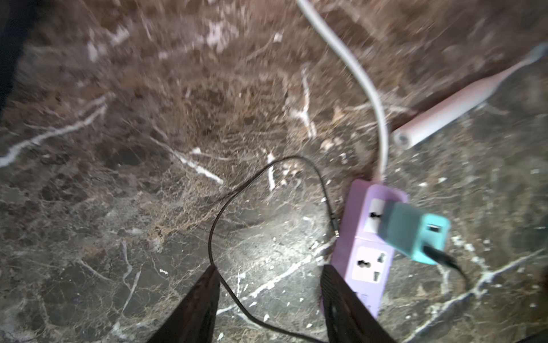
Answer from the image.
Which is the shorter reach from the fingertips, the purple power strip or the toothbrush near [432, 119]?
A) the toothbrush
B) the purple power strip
B
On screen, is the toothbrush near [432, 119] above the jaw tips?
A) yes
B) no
A
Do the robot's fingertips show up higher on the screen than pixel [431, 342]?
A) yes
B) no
A
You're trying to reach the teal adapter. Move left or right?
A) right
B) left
A
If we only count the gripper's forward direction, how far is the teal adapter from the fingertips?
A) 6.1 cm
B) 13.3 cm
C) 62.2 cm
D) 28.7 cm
A
